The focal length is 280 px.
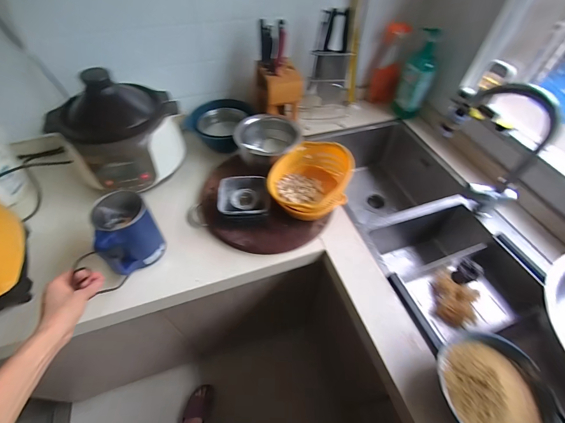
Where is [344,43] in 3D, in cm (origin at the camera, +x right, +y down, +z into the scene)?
(19.7, -52.9, 88.0)

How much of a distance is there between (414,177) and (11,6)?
1210 millimetres

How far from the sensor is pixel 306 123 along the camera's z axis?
0.982 metres

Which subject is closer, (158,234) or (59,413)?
(158,234)

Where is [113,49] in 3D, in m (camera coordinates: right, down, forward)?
(-0.447, -0.431, 0.740)

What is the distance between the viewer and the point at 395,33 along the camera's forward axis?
918mm

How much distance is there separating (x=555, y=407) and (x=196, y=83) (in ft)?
3.500

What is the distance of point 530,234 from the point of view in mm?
747

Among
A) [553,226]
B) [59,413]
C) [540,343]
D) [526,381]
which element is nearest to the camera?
[526,381]

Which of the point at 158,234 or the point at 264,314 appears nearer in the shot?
the point at 158,234

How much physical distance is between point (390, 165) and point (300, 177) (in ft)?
1.907

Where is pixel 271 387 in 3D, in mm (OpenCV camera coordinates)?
(-51, 781, 1238)

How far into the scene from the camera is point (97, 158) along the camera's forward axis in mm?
661

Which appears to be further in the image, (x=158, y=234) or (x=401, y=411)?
(x=158, y=234)

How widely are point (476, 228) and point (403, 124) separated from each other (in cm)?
46.1

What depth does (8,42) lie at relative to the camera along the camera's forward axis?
0.656m

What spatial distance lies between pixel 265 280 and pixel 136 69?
69.7 cm

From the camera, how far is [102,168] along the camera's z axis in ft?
2.181

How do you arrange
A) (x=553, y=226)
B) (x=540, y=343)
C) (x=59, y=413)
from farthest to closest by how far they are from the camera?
(x=59, y=413) > (x=553, y=226) > (x=540, y=343)

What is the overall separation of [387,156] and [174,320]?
3.180ft

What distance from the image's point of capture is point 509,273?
691 mm

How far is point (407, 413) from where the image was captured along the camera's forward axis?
19.34 inches

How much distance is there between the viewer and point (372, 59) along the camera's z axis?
102.0cm
